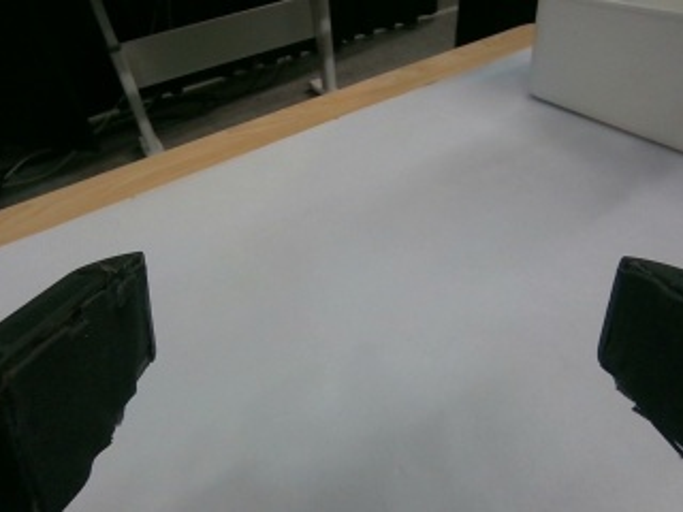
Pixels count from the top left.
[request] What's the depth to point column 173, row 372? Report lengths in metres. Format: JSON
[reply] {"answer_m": 0.246}
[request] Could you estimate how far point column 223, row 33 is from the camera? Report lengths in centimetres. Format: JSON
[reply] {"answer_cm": 160.7}
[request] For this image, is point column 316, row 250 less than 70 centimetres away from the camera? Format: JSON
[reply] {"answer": true}
